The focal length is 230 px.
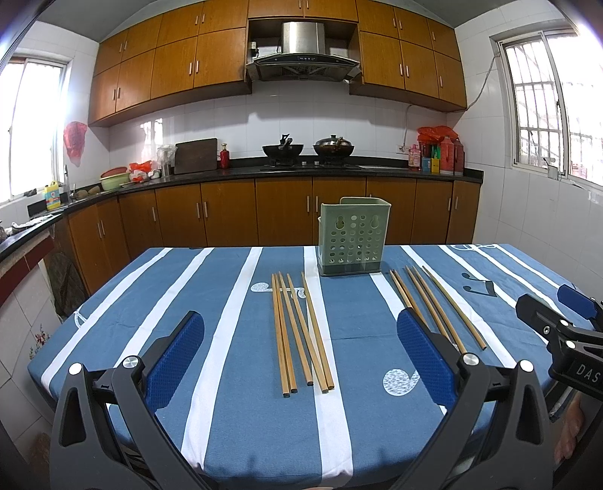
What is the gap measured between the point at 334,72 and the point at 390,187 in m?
1.07

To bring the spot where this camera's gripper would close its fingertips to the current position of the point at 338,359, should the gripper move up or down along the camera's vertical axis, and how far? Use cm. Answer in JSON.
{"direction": "down", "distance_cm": 10.3}

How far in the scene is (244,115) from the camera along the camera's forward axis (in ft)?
5.86

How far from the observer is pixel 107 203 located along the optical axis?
4.129ft

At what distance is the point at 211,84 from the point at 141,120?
970mm

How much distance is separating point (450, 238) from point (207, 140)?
230.2 cm

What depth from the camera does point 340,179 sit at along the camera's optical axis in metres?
1.50

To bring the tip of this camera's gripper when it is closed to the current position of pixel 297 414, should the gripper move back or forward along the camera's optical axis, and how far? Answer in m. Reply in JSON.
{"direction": "forward", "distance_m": 0.053}

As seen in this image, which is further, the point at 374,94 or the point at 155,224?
the point at 374,94

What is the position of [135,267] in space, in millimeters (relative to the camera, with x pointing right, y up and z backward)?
(-404, -55, -463)

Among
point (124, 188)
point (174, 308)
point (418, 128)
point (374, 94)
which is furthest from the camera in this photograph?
point (418, 128)

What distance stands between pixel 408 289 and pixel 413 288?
0.01 m

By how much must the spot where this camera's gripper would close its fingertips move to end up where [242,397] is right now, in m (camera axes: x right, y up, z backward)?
(-0.061, -0.125, -0.069)

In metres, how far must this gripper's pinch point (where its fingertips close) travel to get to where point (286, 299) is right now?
0.25

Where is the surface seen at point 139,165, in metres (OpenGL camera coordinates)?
(-1.519, 0.745, -1.716)

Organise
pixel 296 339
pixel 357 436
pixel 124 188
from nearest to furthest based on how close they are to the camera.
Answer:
pixel 357 436 → pixel 296 339 → pixel 124 188

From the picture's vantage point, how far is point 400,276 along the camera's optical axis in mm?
445

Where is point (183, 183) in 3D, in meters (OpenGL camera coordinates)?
(-0.804, 0.420, -1.411)

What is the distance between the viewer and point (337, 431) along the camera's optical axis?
0.537 ft

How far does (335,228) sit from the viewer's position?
41.5cm

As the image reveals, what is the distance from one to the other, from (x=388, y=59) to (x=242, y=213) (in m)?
1.72

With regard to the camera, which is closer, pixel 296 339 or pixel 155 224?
pixel 296 339

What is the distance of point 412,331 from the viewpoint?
0.311ft

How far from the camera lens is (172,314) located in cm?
32.3

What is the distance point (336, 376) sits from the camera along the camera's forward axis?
0.752ft

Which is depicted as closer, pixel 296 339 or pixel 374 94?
pixel 296 339

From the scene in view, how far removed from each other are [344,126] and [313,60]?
0.71 meters
